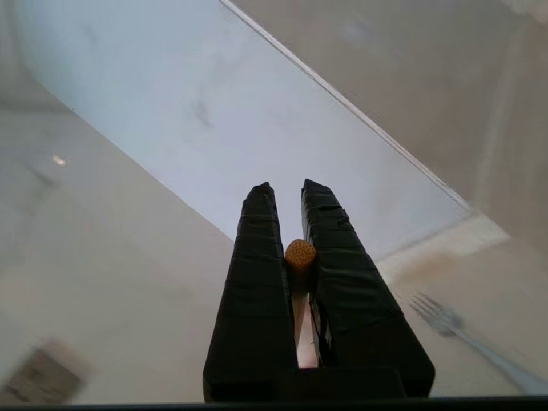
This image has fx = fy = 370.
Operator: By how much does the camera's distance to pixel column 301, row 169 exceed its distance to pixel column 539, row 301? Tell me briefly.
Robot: About 22.8 centimeters.
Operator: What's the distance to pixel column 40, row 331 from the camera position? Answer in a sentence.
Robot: That's 56.8 centimeters.
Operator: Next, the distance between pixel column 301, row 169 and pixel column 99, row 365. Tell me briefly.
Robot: Estimated: 44.8 centimeters.
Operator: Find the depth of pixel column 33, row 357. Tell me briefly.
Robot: 54.9 centimeters.
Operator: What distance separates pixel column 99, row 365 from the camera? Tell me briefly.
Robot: 58.0 centimeters or so.
